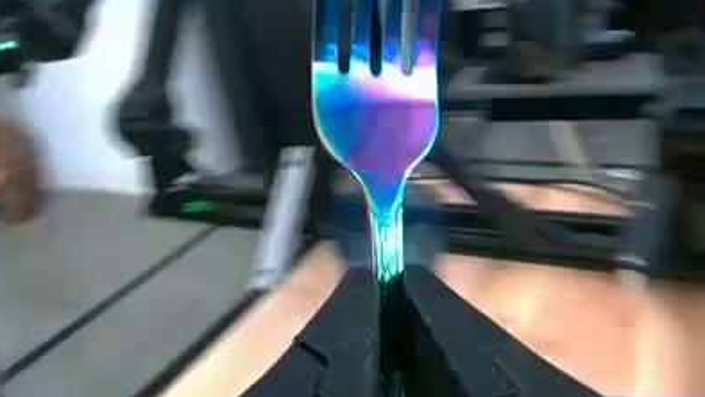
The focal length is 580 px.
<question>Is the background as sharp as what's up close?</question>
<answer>No, the background is quite blurry, while the closest things in the middle are clearer.</answer>
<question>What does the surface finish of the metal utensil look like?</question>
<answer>It has a glossy, iridescent finish that shifts between blue, purple and teal.</answer>
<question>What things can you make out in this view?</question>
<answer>I can see a shiny multicoloured fork, dark gripper fingers below it, and a blurry background of black frames or equipment over a grey and tan surface.</answer>
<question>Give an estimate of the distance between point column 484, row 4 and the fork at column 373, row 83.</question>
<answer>15.7 cm</answer>
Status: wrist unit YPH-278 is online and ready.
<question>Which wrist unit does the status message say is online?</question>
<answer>The status message says wrist unit YPH-278 is online.</answer>
